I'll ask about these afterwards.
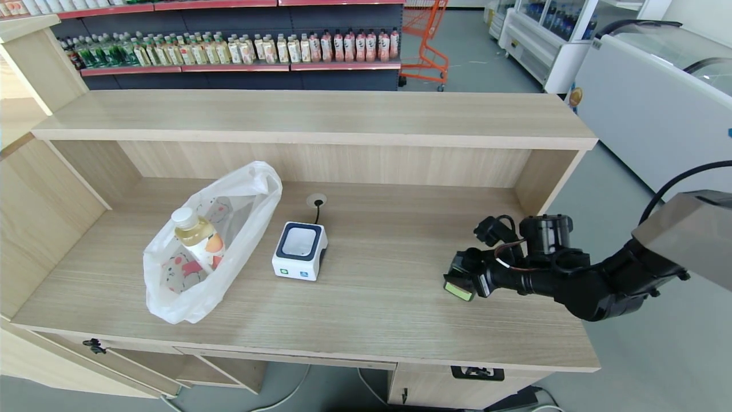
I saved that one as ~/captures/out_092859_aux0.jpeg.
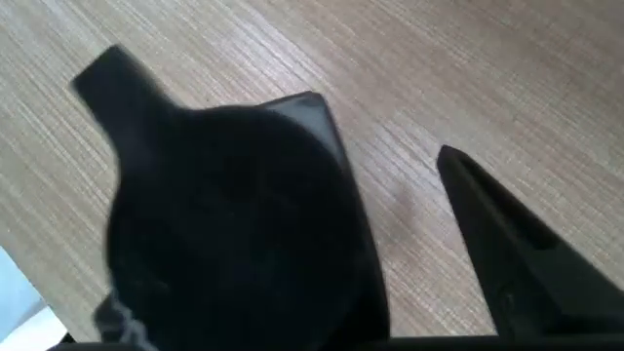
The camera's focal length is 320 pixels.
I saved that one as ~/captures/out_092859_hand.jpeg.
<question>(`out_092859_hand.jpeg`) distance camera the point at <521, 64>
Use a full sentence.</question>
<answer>The estimated depth of the point at <521, 64> from the camera is 16.2cm.</answer>
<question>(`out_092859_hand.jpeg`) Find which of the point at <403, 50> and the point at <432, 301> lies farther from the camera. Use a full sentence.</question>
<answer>When the point at <403, 50> and the point at <432, 301> are compared by camera distance, the farther is the point at <403, 50>.</answer>
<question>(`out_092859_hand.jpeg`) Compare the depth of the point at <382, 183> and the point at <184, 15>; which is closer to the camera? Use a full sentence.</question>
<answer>Between the point at <382, 183> and the point at <184, 15>, the one more in the foreground is the point at <382, 183>.</answer>
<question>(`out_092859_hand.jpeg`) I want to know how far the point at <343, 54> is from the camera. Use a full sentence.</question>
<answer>The scene depth at the point at <343, 54> is 17.6cm.</answer>
